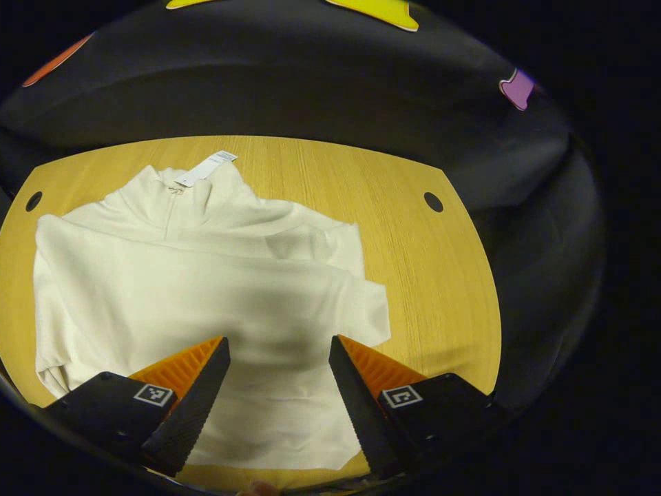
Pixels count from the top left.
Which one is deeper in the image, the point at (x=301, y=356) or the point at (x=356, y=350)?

point at (x=301, y=356)

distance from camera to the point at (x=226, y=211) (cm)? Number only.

28.1

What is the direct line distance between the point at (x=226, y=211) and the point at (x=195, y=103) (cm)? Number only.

23.3

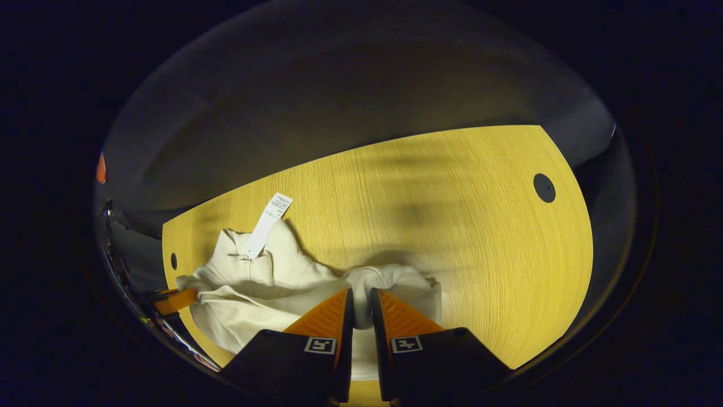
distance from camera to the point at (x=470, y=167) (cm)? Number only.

23.2

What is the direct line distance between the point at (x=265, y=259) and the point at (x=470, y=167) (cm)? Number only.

34.5

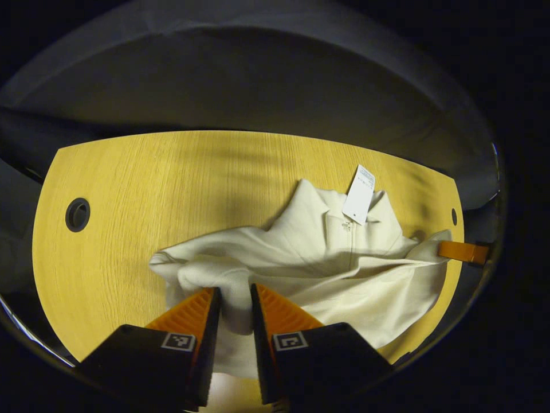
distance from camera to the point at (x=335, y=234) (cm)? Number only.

21.8

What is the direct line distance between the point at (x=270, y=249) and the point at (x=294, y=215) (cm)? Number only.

5.1

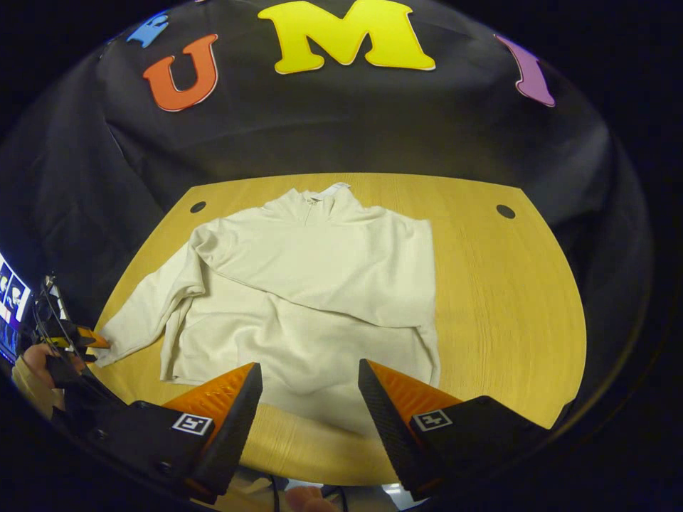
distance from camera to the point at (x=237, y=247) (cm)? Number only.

43.3

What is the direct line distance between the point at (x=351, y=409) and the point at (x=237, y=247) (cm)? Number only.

39.3

